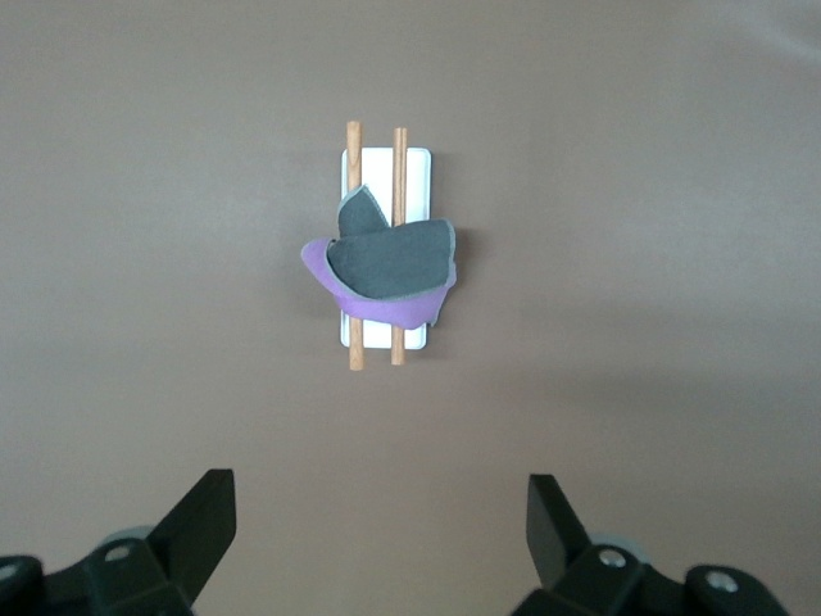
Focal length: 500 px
tcp to the towel located at <391, 263> along the approach axis, how far
Measure in cm. Answer in a sentence.
The fingertips would draw even with the towel located at <391, 263> after a forward move of 33.1 cm.

Looking at the wrist feed, should the fingers be moved up or down to point at the towel located at <391, 263>? Answer in a sentence.
For the fingers to point right at the towel located at <391, 263>, the wrist-cam view says move up.

